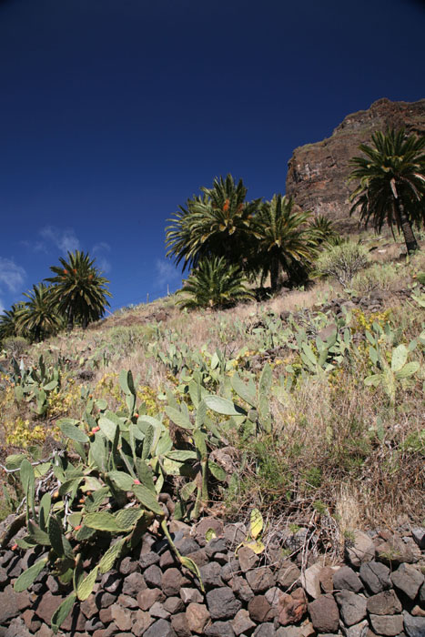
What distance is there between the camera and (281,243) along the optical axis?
54.1 ft

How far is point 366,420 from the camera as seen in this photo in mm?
1951

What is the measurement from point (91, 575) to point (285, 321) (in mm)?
6103

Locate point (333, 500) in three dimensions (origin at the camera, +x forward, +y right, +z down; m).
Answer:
(1.59, 0.61, 0.92)

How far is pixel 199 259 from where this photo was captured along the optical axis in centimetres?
1839

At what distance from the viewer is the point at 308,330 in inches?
210

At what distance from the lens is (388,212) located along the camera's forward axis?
671 inches

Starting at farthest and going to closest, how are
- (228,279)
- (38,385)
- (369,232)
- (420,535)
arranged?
(369,232) > (228,279) > (38,385) > (420,535)

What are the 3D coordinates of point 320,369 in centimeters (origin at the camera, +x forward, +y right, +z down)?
(295, 100, 48)

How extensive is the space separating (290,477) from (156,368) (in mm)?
3321

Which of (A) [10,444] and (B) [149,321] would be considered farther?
(B) [149,321]

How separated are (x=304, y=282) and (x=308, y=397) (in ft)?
51.8

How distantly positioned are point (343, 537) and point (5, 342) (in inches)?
781

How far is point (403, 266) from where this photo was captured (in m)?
10.7

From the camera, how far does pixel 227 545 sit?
1543 mm

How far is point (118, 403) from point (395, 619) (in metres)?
3.01

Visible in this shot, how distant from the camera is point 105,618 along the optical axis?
146 centimetres

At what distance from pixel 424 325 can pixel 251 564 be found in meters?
2.83

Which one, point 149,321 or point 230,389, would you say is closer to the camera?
point 230,389

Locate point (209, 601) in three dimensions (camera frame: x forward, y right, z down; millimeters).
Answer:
(1386, -12, 1233)

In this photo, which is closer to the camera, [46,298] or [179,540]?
[179,540]

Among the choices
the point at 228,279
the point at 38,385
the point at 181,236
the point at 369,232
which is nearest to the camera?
the point at 38,385

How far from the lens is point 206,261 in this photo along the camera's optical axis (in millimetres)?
15656
